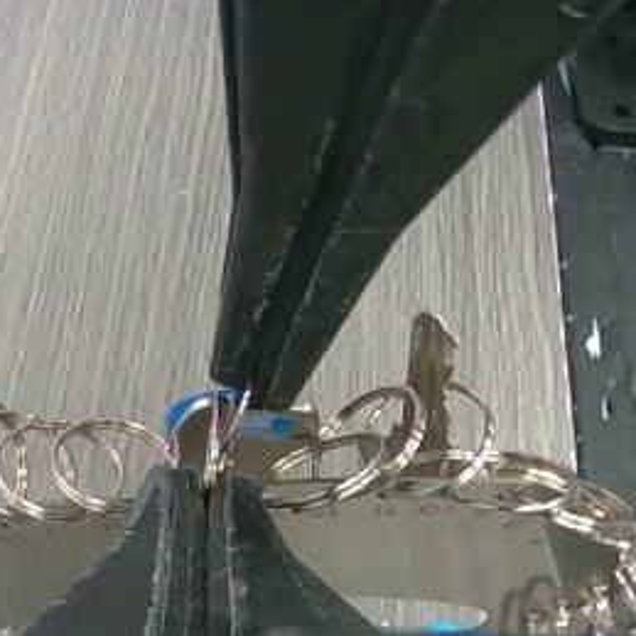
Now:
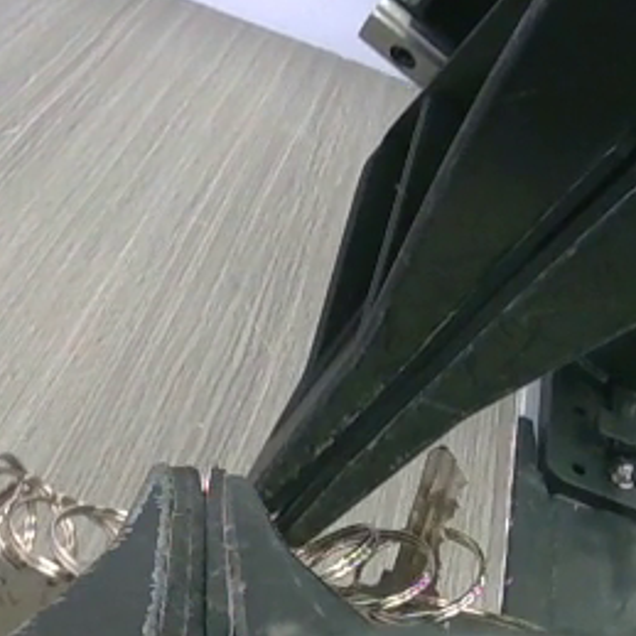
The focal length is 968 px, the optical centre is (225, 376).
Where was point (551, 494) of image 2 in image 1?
[595, 149]
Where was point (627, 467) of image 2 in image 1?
out of view
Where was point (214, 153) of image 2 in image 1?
out of view
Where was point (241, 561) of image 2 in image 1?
on the gripper
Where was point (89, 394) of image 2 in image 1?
[54, 196]
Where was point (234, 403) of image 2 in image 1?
[215, 155]
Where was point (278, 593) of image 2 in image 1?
on the gripper
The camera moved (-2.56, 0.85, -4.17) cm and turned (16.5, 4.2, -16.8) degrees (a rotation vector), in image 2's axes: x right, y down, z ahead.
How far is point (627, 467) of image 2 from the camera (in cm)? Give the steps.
Same point in image 1: out of view, so can't triangulate
Depth by eye ≈ 41.8 cm
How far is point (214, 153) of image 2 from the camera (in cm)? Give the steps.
Same point in image 1: out of view, so can't triangulate
Depth by eye ≈ 54.7 cm
